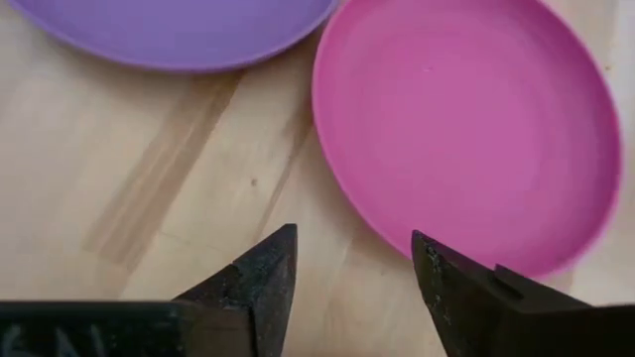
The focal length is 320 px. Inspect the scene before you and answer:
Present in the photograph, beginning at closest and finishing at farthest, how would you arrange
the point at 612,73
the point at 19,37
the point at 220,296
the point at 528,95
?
the point at 220,296 → the point at 19,37 → the point at 528,95 → the point at 612,73

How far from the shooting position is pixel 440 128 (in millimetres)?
197

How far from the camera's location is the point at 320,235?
170 mm

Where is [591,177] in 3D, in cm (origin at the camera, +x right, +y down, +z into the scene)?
(16.8, -0.2, 19.5)

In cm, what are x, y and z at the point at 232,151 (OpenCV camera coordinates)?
(-4.6, -1.5, 17.1)

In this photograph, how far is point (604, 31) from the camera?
9.87 inches

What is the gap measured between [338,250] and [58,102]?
0.16 metres

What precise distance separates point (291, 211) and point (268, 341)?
0.10 metres

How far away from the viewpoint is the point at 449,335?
0.08 m

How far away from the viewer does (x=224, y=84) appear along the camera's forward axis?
0.587ft

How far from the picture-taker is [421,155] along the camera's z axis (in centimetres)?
18.9

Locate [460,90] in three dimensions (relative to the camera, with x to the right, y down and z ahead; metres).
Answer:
(0.093, -0.058, 0.207)

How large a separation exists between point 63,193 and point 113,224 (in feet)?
0.09

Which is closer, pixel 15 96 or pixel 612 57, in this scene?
pixel 15 96

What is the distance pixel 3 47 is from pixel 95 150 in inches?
2.82

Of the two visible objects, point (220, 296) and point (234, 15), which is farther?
point (234, 15)

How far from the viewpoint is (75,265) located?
145 millimetres

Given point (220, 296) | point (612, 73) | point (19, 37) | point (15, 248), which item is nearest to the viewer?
point (220, 296)

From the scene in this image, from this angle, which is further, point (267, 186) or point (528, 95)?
point (528, 95)

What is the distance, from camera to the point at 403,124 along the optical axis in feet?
0.63

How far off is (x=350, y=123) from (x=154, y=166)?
106 mm

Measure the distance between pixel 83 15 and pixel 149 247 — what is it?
0.13 metres

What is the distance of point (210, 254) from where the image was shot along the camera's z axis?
0.16m
